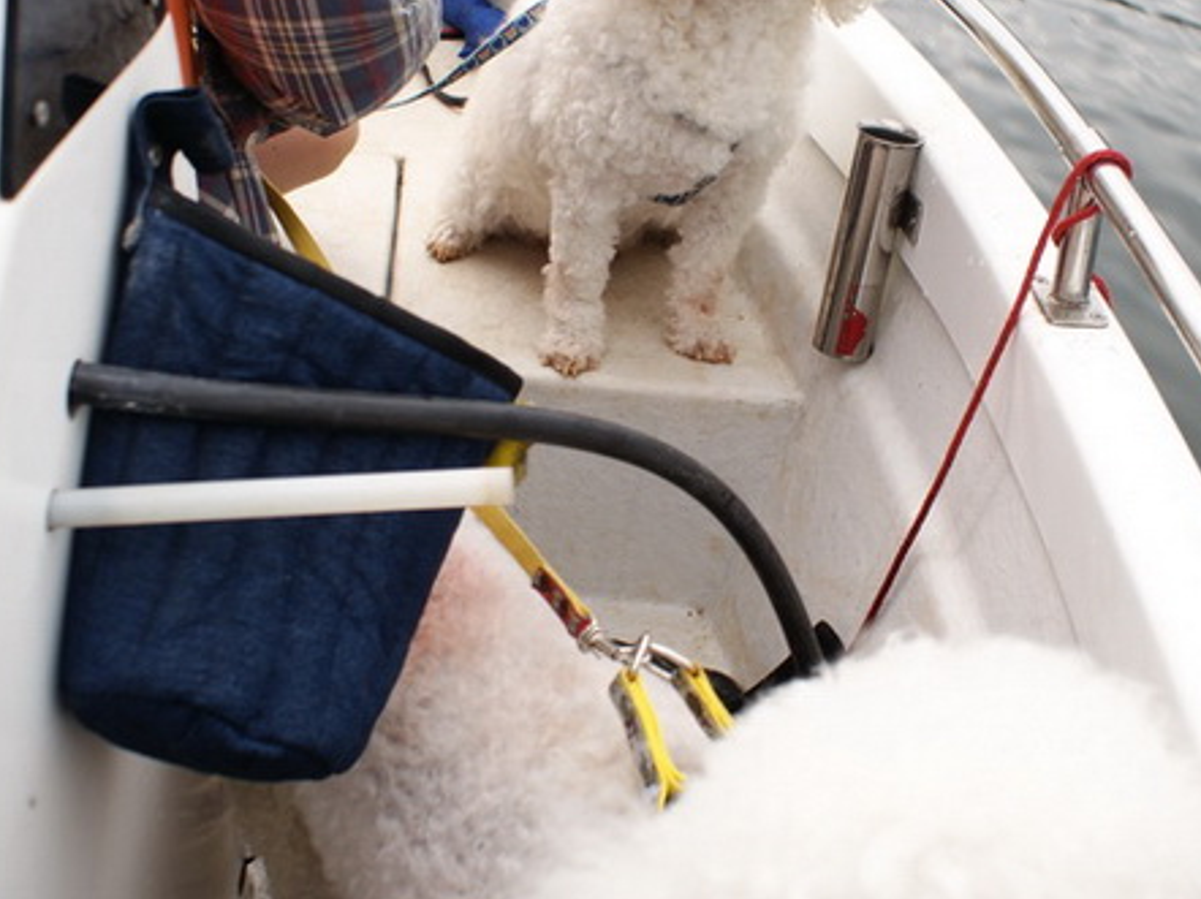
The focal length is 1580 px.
Query: How far away from the viewer does the metal rod holder seen at x=868, y=240 sit?
Result: Approximately 1.305 m.
Query: Distance, the dog leash seen at x=620, y=655 to the metal rod holder seen at x=868, y=240?
Result: Approximately 0.570 m.
Query: If you stretched a string from the blue fabric bag seen at x=251, y=588 straight to the rope seen at x=1001, y=343, how long would it be?
Result: Approximately 0.526 m.
Query: Not the pixel distance, the real one: how far is the spot at pixel x=900, y=881 from the black electrical cable seen at x=455, y=422?
Result: Approximately 0.267 m.
